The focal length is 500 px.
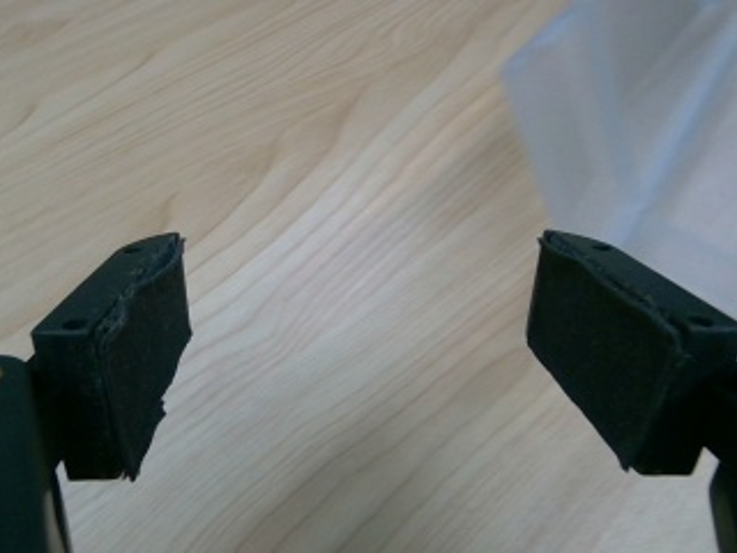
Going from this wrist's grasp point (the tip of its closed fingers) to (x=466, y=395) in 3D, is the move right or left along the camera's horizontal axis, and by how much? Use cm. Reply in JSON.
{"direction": "right", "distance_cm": 3.4}

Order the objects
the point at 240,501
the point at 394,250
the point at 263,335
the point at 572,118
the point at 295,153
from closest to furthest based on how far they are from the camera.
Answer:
the point at 240,501 < the point at 263,335 < the point at 394,250 < the point at 295,153 < the point at 572,118

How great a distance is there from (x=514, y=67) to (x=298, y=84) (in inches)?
4.17

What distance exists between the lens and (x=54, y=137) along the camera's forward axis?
205 mm

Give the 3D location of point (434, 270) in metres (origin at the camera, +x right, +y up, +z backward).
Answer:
(0.022, 0.002, -0.177)

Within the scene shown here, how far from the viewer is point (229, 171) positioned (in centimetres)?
19.9

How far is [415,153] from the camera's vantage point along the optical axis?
8.32 inches

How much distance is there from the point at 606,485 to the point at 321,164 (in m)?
0.15

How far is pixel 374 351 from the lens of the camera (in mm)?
158

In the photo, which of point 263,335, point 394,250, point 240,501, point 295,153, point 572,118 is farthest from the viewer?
point 572,118

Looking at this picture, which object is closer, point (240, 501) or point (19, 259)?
point (240, 501)

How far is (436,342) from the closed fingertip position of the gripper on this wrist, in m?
0.07

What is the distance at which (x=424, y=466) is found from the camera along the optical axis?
13.9 centimetres

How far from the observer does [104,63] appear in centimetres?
23.7

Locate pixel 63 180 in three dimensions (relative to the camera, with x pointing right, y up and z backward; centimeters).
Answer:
(-12.3, 3.9, -19.1)

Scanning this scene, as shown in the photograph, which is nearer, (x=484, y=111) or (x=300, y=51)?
(x=484, y=111)

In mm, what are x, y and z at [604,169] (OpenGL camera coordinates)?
(95, 44, -211)

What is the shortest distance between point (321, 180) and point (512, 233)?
0.08m

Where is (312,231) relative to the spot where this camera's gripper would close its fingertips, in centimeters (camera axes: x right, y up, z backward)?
(-1.6, 1.2, -7.6)

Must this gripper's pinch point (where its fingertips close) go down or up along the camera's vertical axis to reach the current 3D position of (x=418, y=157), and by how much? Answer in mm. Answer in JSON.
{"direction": "up", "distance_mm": 45}

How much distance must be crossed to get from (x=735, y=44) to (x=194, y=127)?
275 millimetres

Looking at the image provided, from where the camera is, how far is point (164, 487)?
130 millimetres

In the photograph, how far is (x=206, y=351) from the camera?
154mm

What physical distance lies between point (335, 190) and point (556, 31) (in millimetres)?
165

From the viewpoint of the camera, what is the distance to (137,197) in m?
0.19

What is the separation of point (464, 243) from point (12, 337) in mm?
157

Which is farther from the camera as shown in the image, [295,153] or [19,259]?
[295,153]
